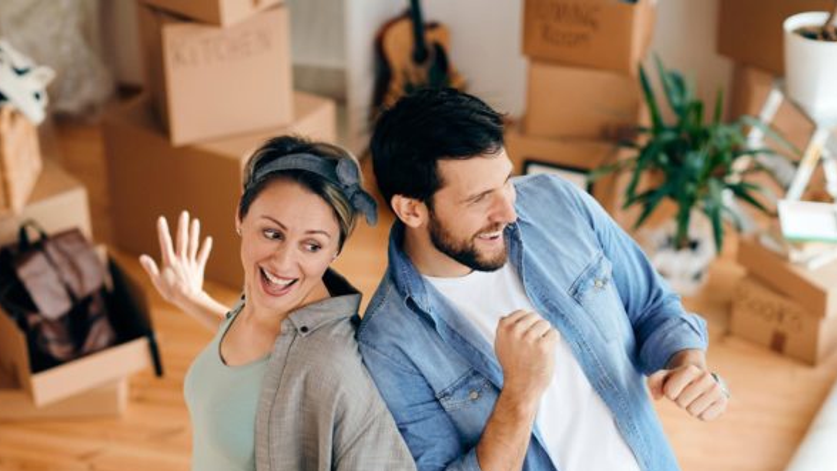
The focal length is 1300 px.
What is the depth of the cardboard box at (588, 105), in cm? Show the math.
Edge pixels: (525, 98), (639, 108)
True span ~ 36.5 cm
Span in the image = sqrt((639 - 525)**2 + (108 - 98)**2) = 114 px
Distance = focal length * true span / span in the image = 1300 * 36.5 / 114 = 416.2 cm
